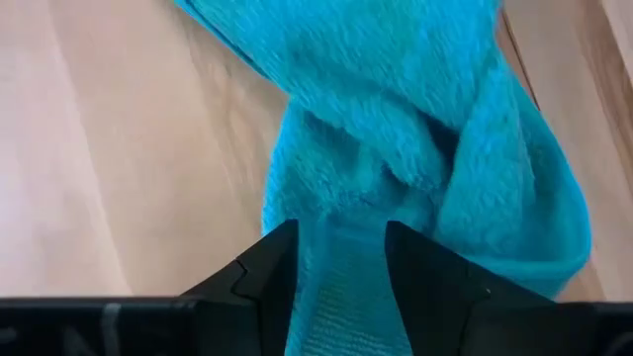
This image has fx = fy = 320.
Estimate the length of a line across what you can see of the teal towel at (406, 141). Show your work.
Real size ≈ 10.1 cm
Opposite edges: (267, 185), (532, 103)
Apparent size = √((532 - 267)² + (185 - 103)²) = 277 px
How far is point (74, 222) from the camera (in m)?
0.12
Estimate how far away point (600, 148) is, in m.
0.14
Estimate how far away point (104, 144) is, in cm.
12.5
